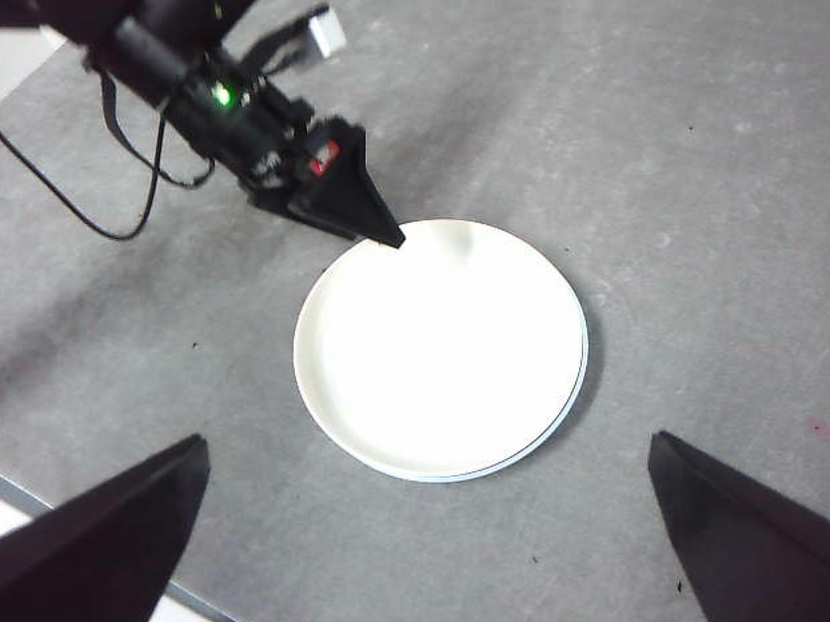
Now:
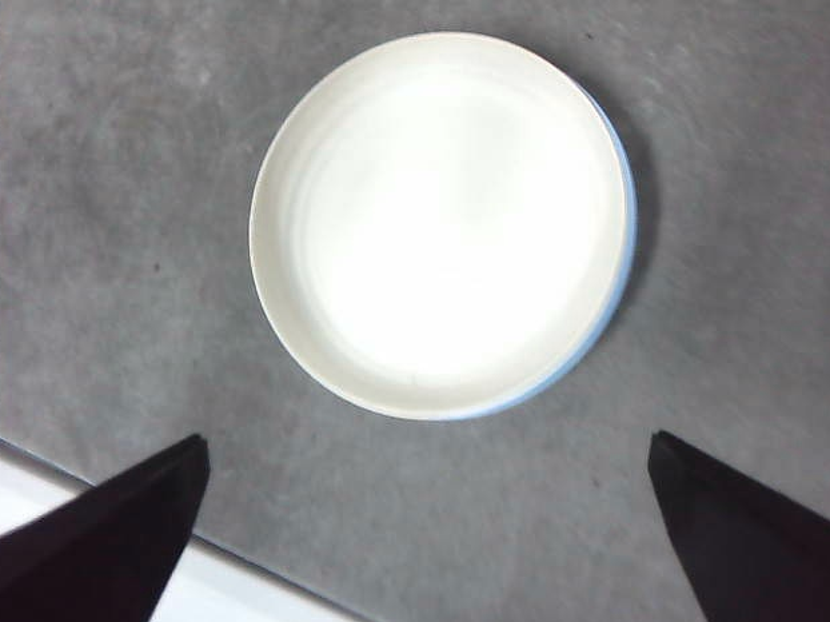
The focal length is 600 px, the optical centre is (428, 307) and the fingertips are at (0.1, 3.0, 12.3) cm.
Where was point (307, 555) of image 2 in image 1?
[266, 600]
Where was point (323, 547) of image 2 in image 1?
[283, 596]
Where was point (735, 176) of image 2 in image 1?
[656, 351]
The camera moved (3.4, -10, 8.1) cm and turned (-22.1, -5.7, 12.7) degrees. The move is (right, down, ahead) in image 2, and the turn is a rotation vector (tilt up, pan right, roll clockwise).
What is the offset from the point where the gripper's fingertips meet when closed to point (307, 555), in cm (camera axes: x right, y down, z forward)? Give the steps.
Same point in image 1: (266, 600)
Lens distortion: small
With the camera's turn undone = (266, 600) rotated by (22.1, 5.7, -12.7) degrees = (378, 365)
Parallax in y = 365 − 555 = -190 px
Pixels from centre = 365 − 307 = 58 px
Depth = (focal length × move down − pixels from centre × move ahead) ÷ parallax = (600 × (-10) − 58 × 8.1) ÷ (-190) = (-6000 − 469.8) ÷ (-190) = -6469.8 ÷ (-190) = 34.1 cm
Right of the camera = (x − centre x) × depth ÷ focal length = (307 − 428) × 34.1 ÷ 600 = -6.9 cm
Down from the camera = (y − centre y) × depth ÷ focal length = (555 − 307) × 34.1 ÷ 600 = 14.1 cm
From the fingertips = (right, down, depth) − fingertips = (-6.9, 14.1, 34.1) − (0.1, 3.0, 12.3) = (-7.0, 11.1, 21.8) cm
Would the fingertips close on that exact spot? no
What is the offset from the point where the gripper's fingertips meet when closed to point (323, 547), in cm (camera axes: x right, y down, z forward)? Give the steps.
Same point in image 1: (283, 596)
Lens distortion: small
With the camera's turn undone = (283, 596) rotated by (22.1, 5.7, -12.7) degrees = (392, 359)
Parallax in y = 359 − 547 = -188 px
Pixels from centre = 359 − 307 = 52 px
Depth = (focal length × move down − pixels from centre × move ahead) ÷ parallax = (600 × (-10) − 52 × 8.1) ÷ (-188) = (-6000 − 421.2) ÷ (-188) = -6421.2 ÷ (-188) = 34.2 cm
Right of the camera = (x − centre x) × depth ÷ focal length = (323 − 428) × 34.2 ÷ 600 = -6.0 cm
Down from the camera = (y − centre y) × depth ÷ focal length = (547 − 307) × 34.2 ÷ 600 = 13.7 cm
From the fingertips = (right, down, depth) − fingertips = (-6.0, 13.7, 34.2) − (0.1, 3.0, 12.3) = (-6.1, 10.7, 21.9) cm
Would the fingertips close on that exact spot? no
